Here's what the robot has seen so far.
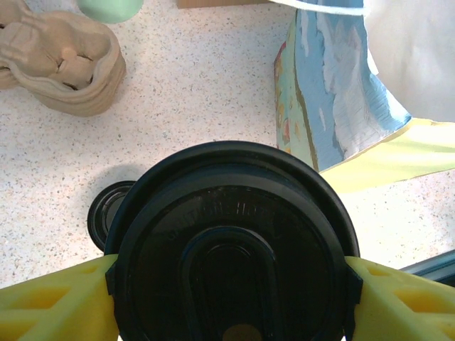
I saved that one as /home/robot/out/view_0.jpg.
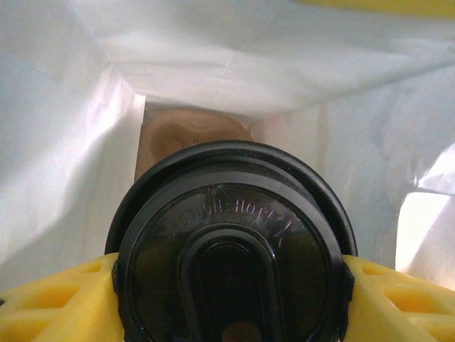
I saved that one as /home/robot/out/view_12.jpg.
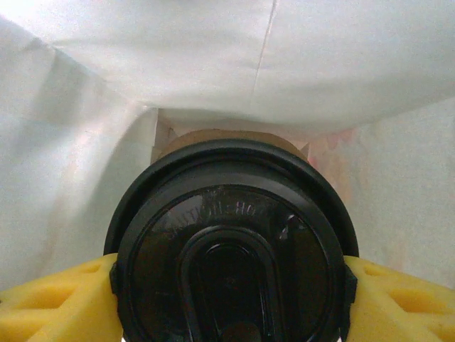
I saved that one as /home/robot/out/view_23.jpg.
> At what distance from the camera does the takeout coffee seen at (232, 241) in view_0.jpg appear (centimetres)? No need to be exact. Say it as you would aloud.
eight centimetres
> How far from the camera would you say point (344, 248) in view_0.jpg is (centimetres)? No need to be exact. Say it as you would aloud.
nine centimetres
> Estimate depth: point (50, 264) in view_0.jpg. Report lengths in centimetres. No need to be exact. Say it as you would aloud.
thirty-six centimetres
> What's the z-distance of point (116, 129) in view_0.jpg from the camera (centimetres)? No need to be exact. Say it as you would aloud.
forty centimetres
